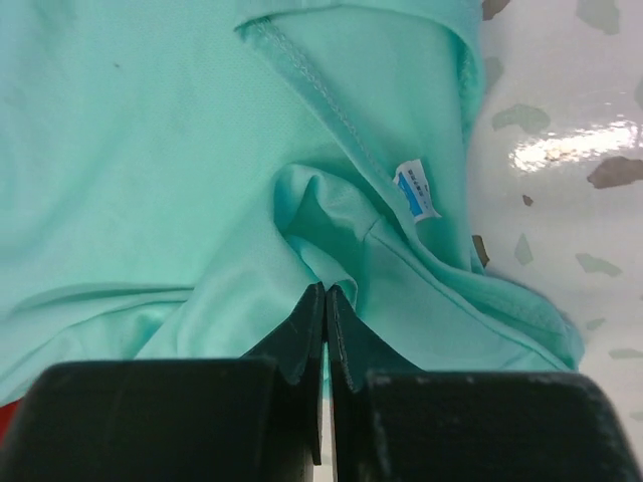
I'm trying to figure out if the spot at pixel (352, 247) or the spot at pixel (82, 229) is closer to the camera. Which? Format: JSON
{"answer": "spot at pixel (352, 247)"}

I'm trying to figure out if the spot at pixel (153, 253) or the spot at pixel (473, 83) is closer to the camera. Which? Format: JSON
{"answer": "spot at pixel (473, 83)"}

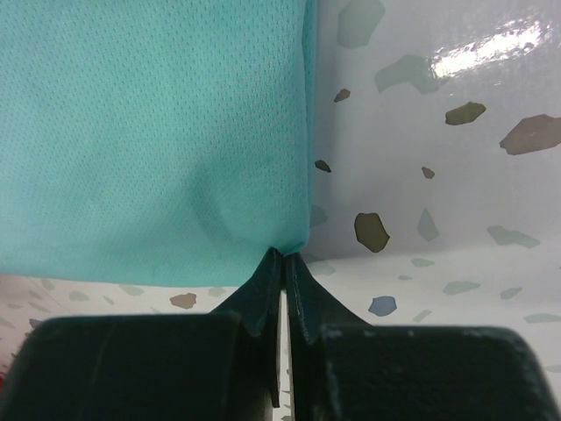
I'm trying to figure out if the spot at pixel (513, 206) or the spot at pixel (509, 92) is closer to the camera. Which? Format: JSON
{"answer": "spot at pixel (509, 92)"}

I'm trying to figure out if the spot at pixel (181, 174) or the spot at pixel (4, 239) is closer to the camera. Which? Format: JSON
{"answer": "spot at pixel (181, 174)"}

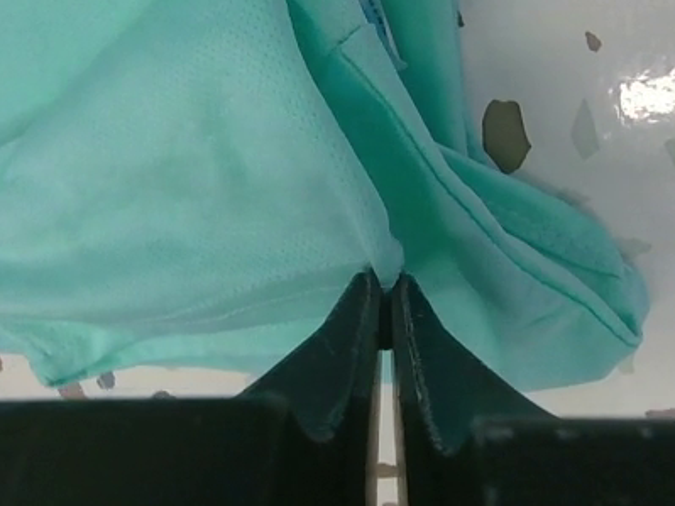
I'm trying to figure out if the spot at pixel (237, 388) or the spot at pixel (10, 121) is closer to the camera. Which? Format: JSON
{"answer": "spot at pixel (10, 121)"}

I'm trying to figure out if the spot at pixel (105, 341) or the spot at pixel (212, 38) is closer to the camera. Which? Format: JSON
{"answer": "spot at pixel (212, 38)"}

